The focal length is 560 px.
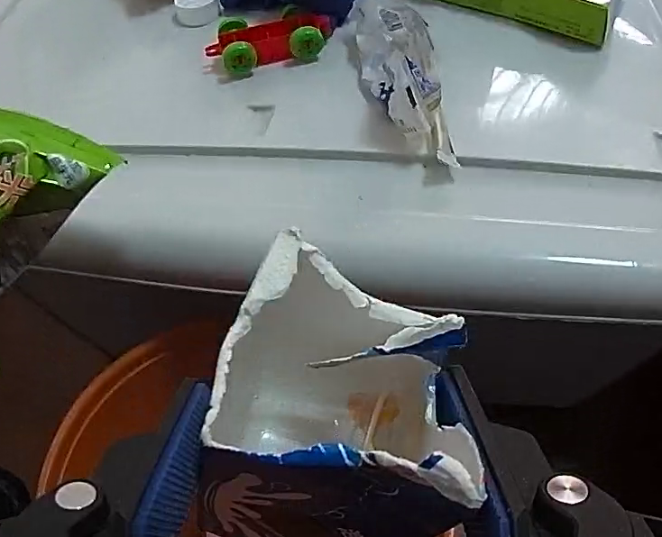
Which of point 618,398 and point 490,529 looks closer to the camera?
point 490,529

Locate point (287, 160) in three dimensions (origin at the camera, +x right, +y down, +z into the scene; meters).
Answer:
(-0.022, -0.053, 0.271)

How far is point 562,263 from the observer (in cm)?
21.8

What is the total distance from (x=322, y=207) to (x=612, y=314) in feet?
0.453

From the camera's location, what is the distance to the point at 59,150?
182 millimetres

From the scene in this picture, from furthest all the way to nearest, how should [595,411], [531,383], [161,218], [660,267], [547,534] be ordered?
[595,411] > [531,383] > [161,218] > [660,267] > [547,534]

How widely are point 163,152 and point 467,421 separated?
23.4 cm

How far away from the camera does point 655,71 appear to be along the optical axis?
28.1 centimetres

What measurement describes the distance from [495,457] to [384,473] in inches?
0.75

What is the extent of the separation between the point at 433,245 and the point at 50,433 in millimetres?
550

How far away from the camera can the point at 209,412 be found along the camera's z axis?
10.8cm

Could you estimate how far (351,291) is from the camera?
0.127m

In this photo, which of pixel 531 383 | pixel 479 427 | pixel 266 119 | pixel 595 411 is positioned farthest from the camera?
pixel 595 411

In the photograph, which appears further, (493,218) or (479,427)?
(493,218)

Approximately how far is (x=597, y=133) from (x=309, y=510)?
241 mm

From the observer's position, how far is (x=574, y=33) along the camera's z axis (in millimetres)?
294

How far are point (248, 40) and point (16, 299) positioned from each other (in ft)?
1.855

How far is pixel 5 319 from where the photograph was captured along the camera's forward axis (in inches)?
26.11

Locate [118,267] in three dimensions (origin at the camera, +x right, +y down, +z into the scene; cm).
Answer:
(-10.2, 0.0, 25.4)

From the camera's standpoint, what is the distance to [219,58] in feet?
1.050

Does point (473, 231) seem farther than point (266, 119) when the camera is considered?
No

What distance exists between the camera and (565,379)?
0.420 m

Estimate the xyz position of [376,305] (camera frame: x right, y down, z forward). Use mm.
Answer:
(10, 9, 127)
